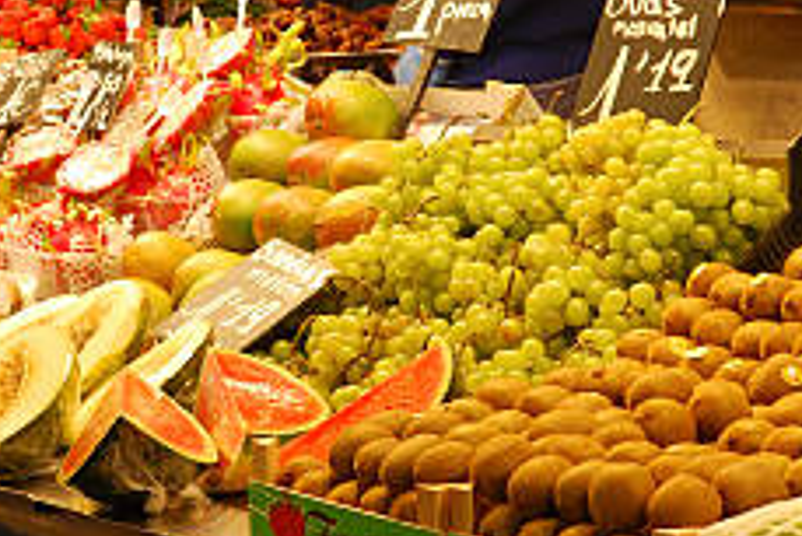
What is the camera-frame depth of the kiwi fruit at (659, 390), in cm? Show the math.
Edges: (625, 389), (704, 380)
Physical size parallel to the image plane ≈ 8.1 cm
Size in pixels = √((704 − 625)² + (389 − 380)²) = 80 px
Focal length ≈ 2670 px
Distance from the camera = focal length × physical size / size in pixels = 2670 × 8.1 / 80 = 270.3 cm
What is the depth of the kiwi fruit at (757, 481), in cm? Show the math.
Edges: (717, 485), (788, 485)
Physical size parallel to the image plane ≈ 6.4 cm
Size in pixels = 788 − 717 = 71 px
Distance from the camera = focal length × physical size / size in pixels = 2670 × 6.4 / 71 = 240.7 cm
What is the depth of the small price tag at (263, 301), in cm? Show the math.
Edges: (174, 328), (298, 246)
Physical size parallel to the image plane ≈ 19.7 cm
Size in pixels = √((298 − 174)² + (328 − 246)²) = 149 px
Distance from the camera = focal length × physical size / size in pixels = 2670 × 19.7 / 149 = 353.0 cm
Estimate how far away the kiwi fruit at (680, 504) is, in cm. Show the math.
Edges: (647, 503), (723, 503)
Physical size parallel to the image plane ≈ 6.7 cm
Size in pixels = 723 − 647 = 76 px
Distance from the camera = focal length × physical size / size in pixels = 2670 × 6.7 / 76 = 235.4 cm
